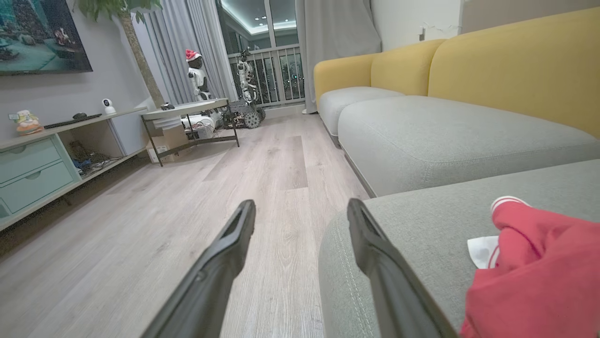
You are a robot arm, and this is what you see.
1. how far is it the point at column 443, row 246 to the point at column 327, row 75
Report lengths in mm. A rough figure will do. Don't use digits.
Two thousand six hundred one millimetres.
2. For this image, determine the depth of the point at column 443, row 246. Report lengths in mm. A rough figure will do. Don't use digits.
Two hundred ninety-two millimetres.
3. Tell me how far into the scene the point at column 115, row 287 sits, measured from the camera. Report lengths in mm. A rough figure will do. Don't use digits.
Eight hundred twenty-two millimetres.
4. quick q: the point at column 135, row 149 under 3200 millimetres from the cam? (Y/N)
Y.
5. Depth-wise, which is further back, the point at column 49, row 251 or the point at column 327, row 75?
The point at column 327, row 75.
